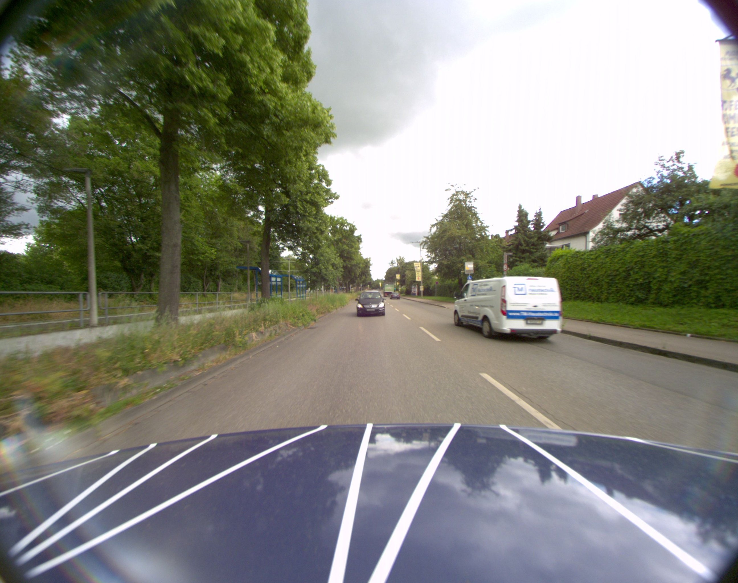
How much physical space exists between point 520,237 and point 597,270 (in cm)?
1255

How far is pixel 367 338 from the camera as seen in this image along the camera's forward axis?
29.8 ft

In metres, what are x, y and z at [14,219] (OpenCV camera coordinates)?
(-17.49, -3.67, 12.75)

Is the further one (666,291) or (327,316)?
(327,316)

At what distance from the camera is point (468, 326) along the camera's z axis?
394 inches

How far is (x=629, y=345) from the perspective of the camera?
728 cm

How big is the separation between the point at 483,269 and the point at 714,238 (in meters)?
20.0

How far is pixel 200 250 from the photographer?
26907 mm

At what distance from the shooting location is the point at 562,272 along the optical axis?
1618cm

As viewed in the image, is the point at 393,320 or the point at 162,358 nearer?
the point at 162,358

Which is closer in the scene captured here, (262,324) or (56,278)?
(262,324)

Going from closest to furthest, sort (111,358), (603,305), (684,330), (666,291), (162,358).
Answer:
(111,358)
(162,358)
(684,330)
(666,291)
(603,305)

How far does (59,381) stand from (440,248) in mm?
31535

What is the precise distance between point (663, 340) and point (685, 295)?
3525 millimetres

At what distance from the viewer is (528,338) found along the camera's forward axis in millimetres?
6466

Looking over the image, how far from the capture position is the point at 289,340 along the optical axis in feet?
30.2

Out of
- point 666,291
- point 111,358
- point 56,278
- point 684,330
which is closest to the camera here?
point 111,358

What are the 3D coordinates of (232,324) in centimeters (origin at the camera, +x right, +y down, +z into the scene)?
(-402, 88, 755)

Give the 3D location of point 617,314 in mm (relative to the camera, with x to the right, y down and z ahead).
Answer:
(10420, 863, 10946)

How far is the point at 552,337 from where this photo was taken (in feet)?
21.1

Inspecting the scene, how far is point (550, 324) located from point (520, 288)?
1.10 meters

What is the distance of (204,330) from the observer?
578 centimetres

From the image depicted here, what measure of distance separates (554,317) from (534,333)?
24.8 inches
